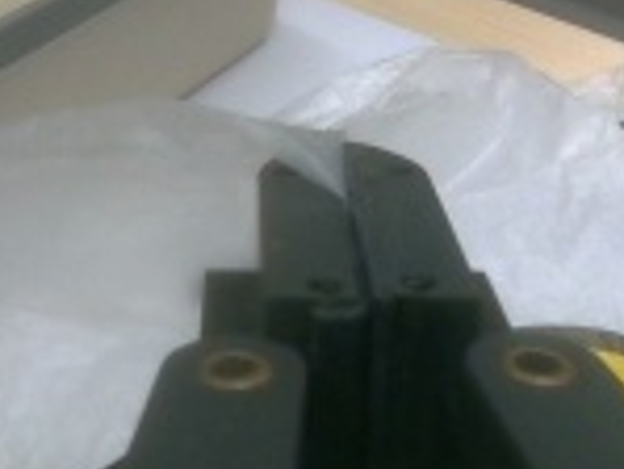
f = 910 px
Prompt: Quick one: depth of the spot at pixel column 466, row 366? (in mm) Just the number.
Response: 72

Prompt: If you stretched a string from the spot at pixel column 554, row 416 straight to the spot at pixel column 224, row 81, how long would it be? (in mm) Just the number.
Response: 355

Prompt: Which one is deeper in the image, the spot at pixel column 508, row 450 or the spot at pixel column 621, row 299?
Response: spot at pixel column 621, row 299

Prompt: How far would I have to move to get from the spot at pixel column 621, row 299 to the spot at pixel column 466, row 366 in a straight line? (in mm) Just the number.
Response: 194

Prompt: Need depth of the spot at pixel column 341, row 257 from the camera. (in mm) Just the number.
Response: 88

